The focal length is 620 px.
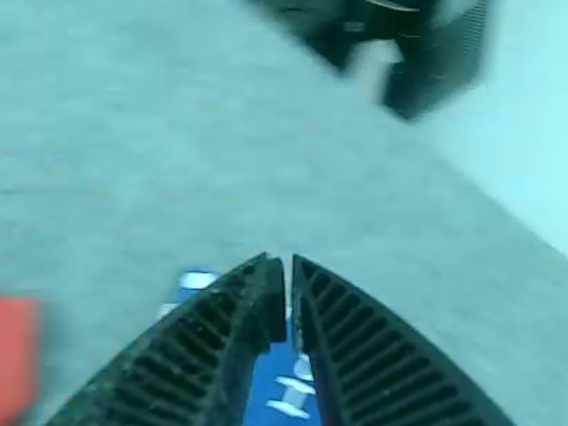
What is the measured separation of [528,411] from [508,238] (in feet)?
0.431

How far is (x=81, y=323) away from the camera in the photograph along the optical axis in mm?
317

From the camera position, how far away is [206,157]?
0.383m

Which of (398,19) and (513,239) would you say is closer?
(513,239)

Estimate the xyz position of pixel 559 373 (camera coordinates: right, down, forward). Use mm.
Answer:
(210, 122, 471)

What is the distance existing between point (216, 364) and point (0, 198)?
253 mm

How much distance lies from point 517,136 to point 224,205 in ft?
2.166

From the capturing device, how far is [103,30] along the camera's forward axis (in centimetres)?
37.6

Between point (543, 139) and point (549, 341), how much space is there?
453 millimetres

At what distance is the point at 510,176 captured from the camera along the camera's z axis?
0.875 metres

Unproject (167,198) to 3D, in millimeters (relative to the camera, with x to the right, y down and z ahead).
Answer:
(-67, -8, 361)

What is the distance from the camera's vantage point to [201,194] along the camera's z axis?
374 millimetres

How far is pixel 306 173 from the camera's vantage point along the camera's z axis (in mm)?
416

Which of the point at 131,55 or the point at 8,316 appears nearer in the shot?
the point at 8,316

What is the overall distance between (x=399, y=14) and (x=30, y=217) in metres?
1.177

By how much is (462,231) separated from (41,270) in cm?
29.7

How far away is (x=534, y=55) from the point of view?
97.0cm

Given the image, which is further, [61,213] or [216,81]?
[216,81]

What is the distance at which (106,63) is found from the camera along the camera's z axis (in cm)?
37.0

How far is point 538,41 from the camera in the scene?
0.976m

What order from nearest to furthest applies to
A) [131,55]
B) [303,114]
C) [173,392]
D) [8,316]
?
[173,392] → [8,316] → [131,55] → [303,114]

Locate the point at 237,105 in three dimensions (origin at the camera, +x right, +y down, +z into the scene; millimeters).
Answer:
(-30, -70, 407)

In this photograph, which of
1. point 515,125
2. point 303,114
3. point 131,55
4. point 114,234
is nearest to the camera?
point 114,234
